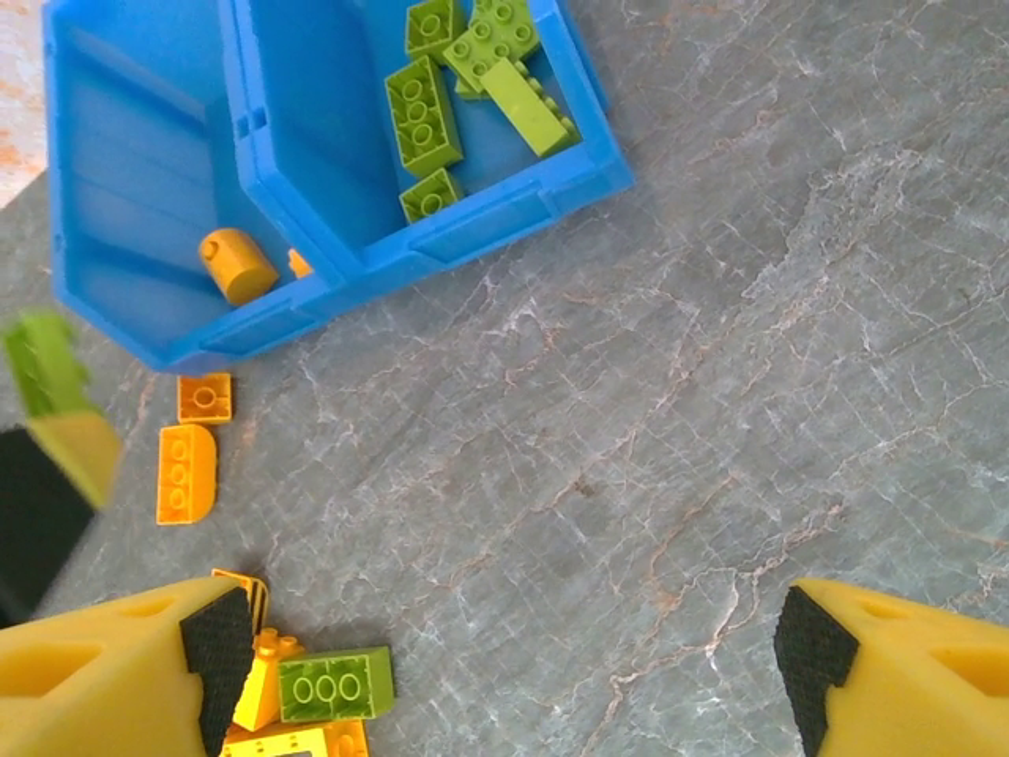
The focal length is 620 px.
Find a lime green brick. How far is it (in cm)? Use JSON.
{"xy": [547, 133], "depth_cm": 31.2}
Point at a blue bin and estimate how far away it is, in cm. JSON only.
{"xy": [194, 106], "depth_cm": 46.3}
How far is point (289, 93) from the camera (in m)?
0.307
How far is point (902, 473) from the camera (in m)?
0.260
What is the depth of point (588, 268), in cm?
33.1
